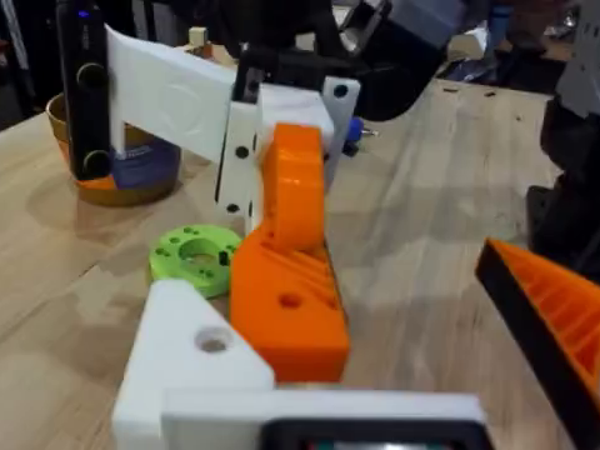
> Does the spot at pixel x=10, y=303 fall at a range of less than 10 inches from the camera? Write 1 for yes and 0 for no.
0
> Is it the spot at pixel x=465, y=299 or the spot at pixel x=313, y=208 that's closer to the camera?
The spot at pixel x=313, y=208.
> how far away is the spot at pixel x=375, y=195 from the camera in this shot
About 22 inches.
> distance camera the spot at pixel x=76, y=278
About 16 inches.
